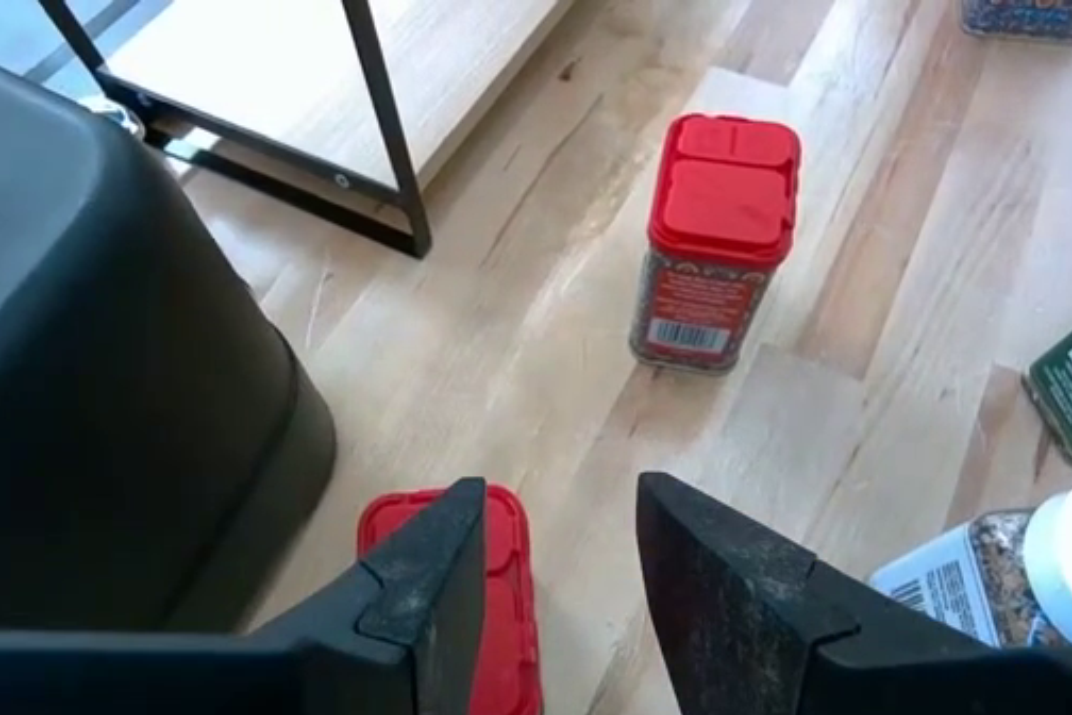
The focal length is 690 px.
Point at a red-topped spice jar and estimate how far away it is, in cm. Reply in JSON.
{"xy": [722, 220], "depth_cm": 23.4}
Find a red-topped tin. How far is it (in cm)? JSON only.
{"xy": [509, 688], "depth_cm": 17.6}
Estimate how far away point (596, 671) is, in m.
0.252
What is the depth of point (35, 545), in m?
0.158
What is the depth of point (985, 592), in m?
0.177
